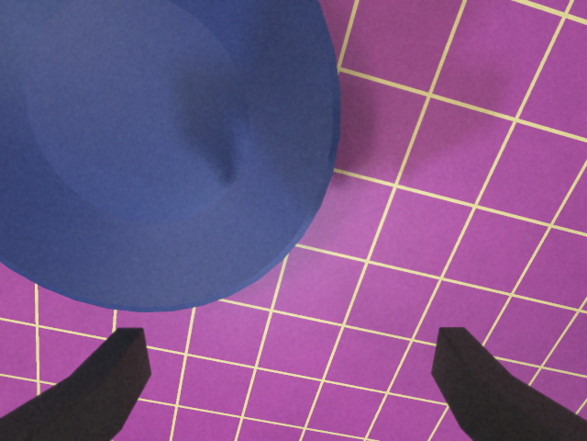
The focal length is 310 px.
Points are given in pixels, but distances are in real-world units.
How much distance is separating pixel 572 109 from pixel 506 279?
0.09 meters

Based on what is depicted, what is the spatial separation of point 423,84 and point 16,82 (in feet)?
0.57

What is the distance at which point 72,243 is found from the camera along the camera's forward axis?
0.15 meters

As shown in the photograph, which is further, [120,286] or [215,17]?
[120,286]

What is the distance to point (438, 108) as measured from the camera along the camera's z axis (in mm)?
143

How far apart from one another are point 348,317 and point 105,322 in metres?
0.14

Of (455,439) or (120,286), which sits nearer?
(120,286)

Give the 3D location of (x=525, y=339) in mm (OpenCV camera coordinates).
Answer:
(138, 71, 187)

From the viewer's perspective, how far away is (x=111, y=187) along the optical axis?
0.491 ft

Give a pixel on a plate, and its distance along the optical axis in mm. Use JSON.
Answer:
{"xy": [161, 144], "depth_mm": 143}

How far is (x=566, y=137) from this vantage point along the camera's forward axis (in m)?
0.15

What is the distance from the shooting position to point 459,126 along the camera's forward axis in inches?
5.73

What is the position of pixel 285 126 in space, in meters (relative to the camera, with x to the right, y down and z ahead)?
(-0.003, -0.040, 0.133)

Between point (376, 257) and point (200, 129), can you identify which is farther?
point (376, 257)

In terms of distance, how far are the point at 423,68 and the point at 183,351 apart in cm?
19.6

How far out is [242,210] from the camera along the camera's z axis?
14.9 centimetres

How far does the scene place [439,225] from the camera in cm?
16.2

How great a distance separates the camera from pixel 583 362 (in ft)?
0.64
